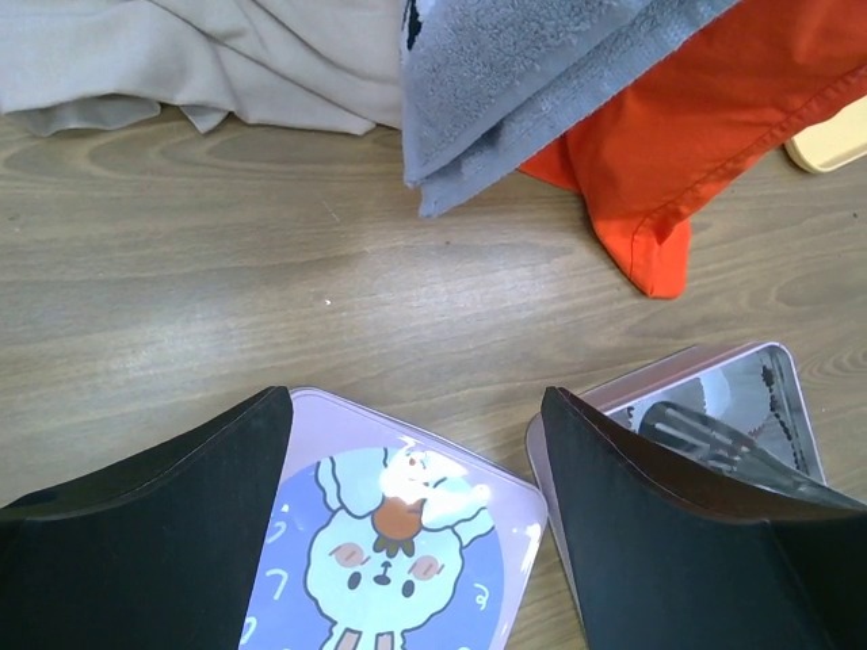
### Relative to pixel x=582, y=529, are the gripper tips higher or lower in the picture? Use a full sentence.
In the picture, the gripper tips appear higher than pixel x=582, y=529.

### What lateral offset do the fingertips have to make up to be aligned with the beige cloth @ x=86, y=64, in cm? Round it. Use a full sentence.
The horizontal offset in the image from the tool tip to the beige cloth @ x=86, y=64 is 16 centimeters to the left.

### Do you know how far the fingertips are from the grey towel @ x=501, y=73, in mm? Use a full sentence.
The gap between the jaw tips and the grey towel @ x=501, y=73 is about 98 millimeters.

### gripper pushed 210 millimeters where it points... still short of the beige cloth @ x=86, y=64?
No.

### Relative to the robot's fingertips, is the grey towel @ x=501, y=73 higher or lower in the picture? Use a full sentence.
In the picture, the grey towel @ x=501, y=73 appears higher than the robot's fingertips.

